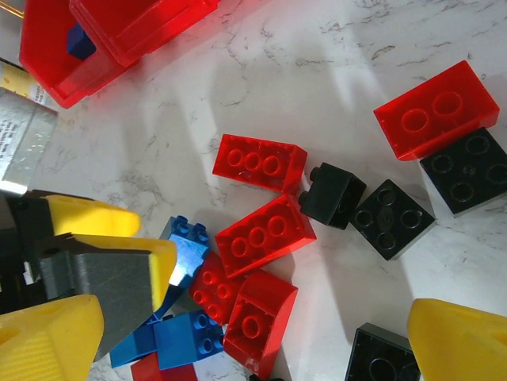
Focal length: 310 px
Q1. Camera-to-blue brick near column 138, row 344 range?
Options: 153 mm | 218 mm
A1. 218 mm

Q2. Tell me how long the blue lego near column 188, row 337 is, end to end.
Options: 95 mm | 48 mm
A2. 48 mm

